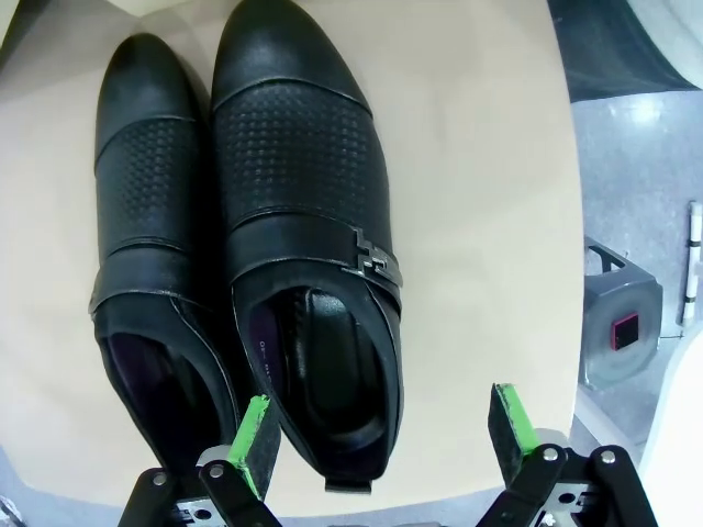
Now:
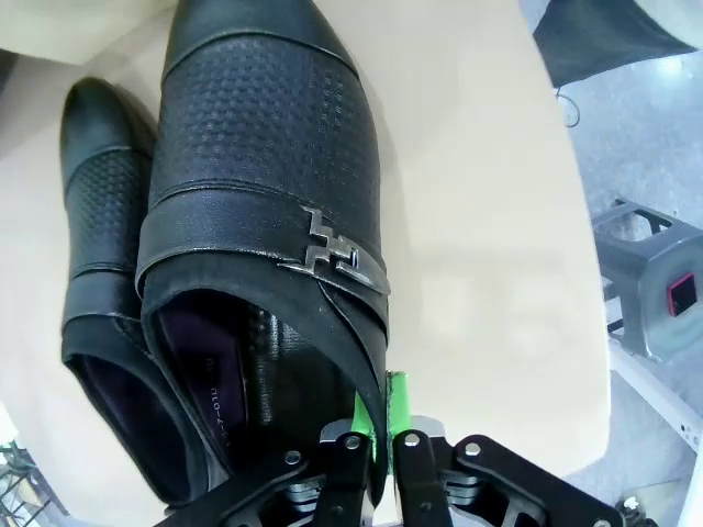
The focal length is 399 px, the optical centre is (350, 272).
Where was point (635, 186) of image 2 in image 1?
[594, 222]
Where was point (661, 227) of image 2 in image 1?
[613, 266]
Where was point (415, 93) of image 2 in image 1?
[465, 129]
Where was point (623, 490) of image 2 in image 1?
hidden
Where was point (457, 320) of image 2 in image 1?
[462, 332]
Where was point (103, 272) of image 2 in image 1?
[159, 249]
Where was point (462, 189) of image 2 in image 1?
[488, 220]
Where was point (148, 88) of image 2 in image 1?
[204, 60]
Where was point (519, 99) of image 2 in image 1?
[548, 152]
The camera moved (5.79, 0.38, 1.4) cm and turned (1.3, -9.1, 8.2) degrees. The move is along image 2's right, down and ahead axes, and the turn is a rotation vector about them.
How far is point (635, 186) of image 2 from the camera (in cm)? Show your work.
Match in image 1: (594, 222)
Lens distortion: too large to triangulate
Depth ~ 98.1 cm
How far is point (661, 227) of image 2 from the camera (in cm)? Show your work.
Match in image 1: (613, 266)
Lens distortion: too large to triangulate
Depth ~ 84.4 cm
